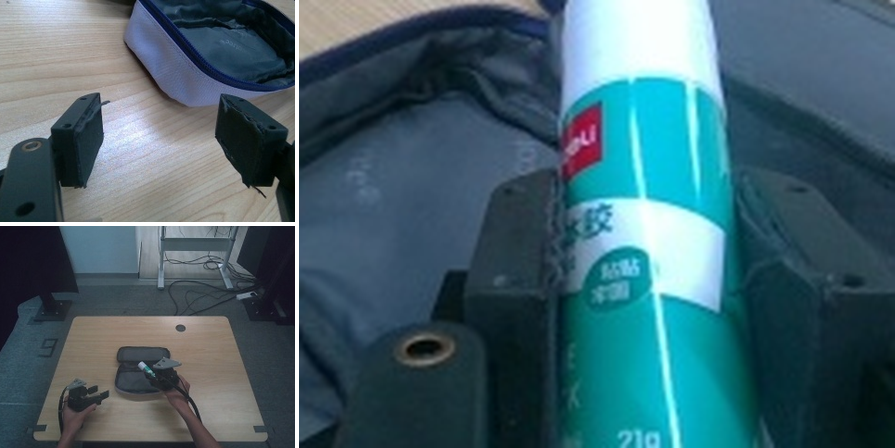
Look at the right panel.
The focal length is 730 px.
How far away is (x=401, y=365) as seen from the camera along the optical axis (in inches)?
2.62

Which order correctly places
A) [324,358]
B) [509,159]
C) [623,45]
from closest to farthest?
[623,45]
[324,358]
[509,159]

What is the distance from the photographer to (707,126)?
0.106 meters

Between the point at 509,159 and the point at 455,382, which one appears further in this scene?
the point at 509,159

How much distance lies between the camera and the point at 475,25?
0.740 ft

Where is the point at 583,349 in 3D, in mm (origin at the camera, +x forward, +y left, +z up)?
(85, 2, -14)

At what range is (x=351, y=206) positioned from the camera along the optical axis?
8.14 inches

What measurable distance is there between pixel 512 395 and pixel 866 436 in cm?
3.6

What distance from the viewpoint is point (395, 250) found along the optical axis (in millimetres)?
200

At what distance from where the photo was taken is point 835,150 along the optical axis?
0.595 ft

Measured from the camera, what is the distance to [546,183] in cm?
9.6

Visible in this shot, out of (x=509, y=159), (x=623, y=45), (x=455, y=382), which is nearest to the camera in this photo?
(x=455, y=382)

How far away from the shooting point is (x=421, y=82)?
0.233 m

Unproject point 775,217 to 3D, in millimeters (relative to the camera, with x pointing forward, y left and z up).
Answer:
(88, -21, 1)

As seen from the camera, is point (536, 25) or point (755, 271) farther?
point (536, 25)

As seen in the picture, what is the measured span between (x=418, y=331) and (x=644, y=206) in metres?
0.033

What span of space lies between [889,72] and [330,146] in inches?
6.62

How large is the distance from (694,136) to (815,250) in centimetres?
2.8

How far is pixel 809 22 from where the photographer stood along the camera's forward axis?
241 millimetres

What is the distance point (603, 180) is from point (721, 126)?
0.028 meters

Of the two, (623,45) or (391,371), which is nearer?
(391,371)

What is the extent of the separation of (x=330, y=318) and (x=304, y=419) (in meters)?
0.029

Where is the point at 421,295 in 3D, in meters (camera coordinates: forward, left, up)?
(0.192, 0.046, -0.018)
